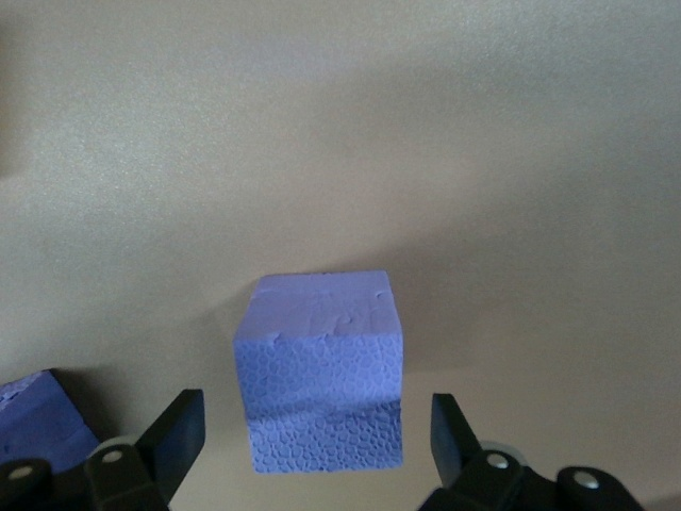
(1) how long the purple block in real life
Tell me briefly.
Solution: Looks like 8.2 centimeters.
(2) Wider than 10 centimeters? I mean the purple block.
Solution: No
